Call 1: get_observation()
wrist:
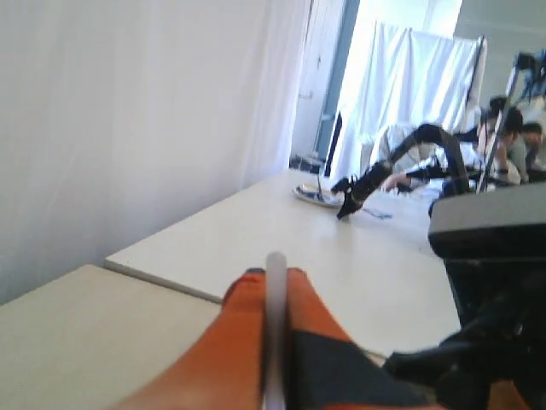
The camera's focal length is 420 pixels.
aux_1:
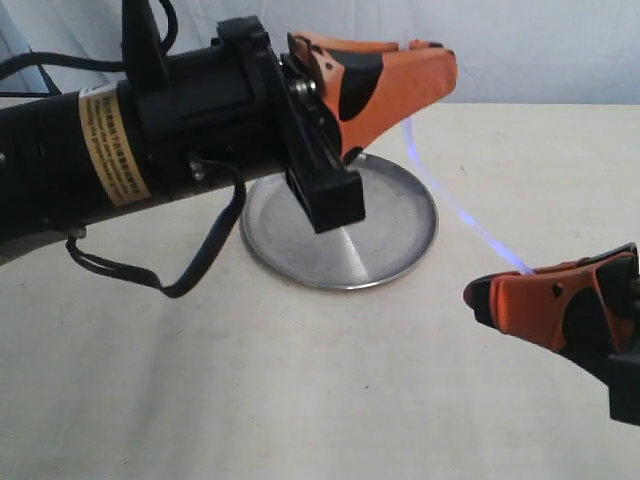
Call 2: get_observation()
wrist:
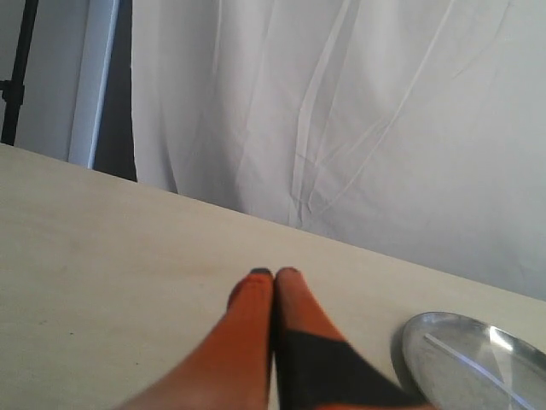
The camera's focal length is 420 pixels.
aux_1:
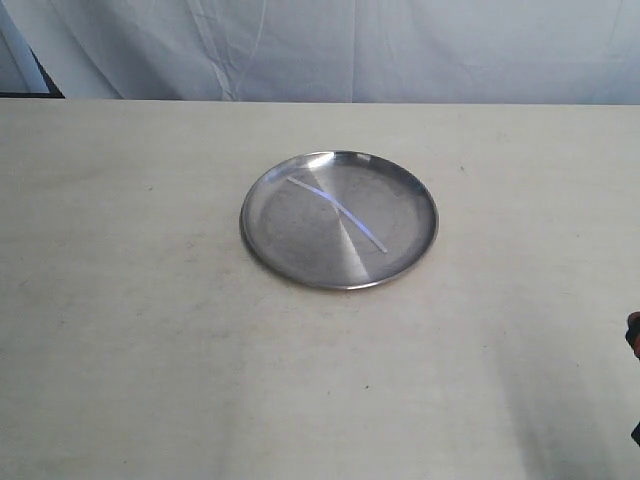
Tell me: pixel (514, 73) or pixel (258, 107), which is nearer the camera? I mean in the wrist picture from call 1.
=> pixel (514, 73)
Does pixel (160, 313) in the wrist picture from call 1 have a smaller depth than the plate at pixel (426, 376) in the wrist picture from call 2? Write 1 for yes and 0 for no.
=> 0
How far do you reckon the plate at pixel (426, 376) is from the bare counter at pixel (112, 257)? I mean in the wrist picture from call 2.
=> 36.4 cm
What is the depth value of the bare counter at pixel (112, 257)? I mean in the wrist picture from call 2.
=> 47.4 cm
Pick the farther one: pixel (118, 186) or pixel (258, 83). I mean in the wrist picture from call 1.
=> pixel (258, 83)
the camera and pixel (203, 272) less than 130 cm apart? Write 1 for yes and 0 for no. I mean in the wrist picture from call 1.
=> 1
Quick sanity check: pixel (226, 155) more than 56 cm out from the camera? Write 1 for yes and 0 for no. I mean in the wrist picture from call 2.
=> 1
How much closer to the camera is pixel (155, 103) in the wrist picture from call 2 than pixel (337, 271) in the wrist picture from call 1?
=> 30.2 cm
